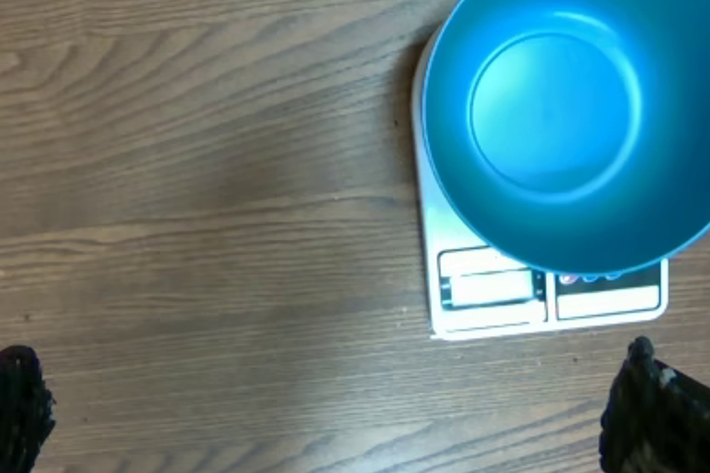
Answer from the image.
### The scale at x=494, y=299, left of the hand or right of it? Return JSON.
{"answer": "right"}

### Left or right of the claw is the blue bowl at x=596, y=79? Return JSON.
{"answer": "right"}

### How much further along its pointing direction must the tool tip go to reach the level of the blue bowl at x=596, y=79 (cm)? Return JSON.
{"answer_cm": 27.4}

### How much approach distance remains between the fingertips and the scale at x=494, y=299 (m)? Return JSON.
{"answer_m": 0.235}

